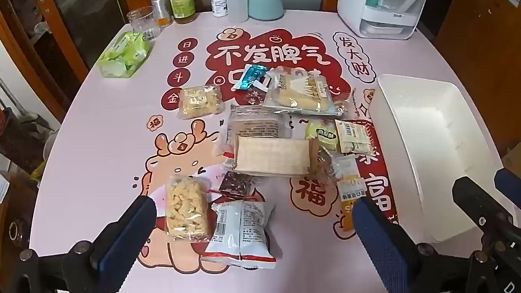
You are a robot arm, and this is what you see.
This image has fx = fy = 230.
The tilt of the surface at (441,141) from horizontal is 1 degree.
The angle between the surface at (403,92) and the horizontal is 85 degrees.
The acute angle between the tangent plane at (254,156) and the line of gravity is 71 degrees.
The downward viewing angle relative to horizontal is 59 degrees.
